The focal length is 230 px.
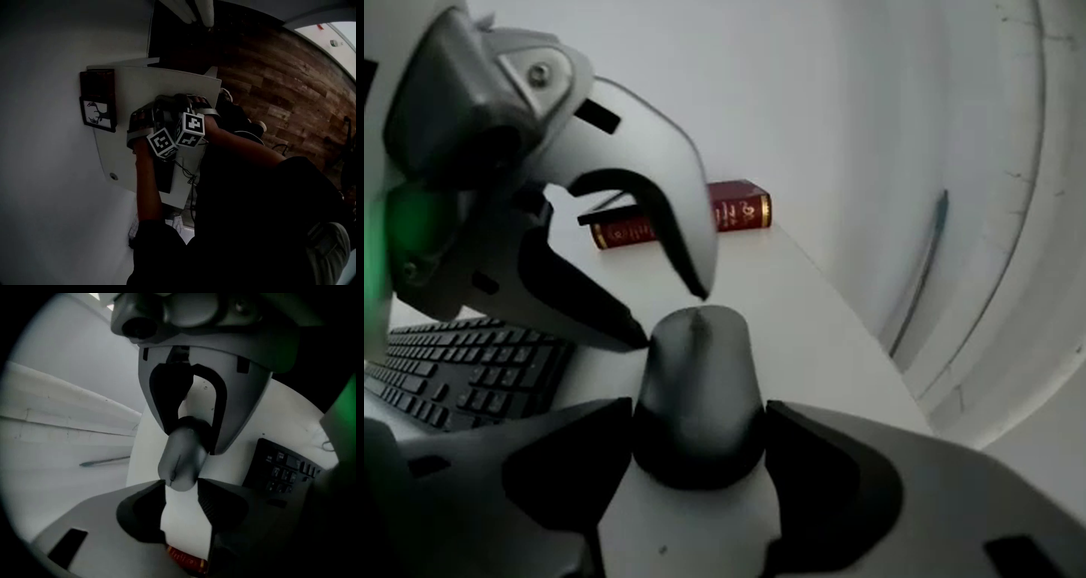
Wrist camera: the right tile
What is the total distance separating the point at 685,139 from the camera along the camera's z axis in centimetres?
7.1

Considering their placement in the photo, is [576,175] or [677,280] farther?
[677,280]

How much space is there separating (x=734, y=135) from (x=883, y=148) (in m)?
0.345

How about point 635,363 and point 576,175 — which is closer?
point 576,175

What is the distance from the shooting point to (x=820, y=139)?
41.6 cm

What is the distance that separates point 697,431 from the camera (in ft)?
0.227

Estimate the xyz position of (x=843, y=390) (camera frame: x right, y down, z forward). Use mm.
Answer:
(65, 55, 113)

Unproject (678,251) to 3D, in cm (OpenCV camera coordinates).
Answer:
(-2.0, -1.6, 9.7)

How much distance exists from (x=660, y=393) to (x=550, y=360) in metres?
0.094

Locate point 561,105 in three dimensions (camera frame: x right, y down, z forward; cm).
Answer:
(-4.7, -5.5, 4.7)

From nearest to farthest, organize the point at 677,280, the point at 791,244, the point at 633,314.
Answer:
1. the point at 633,314
2. the point at 677,280
3. the point at 791,244

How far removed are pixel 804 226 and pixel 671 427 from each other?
533mm

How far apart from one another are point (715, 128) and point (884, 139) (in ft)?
1.262

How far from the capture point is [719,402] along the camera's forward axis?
0.257 feet

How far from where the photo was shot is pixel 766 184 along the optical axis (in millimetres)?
463

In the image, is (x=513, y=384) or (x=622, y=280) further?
(x=622, y=280)

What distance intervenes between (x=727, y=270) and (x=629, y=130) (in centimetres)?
17.7

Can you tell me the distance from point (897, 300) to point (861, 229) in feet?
1.067

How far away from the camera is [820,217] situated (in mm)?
513

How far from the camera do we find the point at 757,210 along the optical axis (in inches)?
12.34

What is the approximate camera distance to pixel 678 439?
0.222 ft

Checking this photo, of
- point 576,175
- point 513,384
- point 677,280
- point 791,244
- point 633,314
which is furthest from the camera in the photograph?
point 791,244

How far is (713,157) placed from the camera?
0.423 m
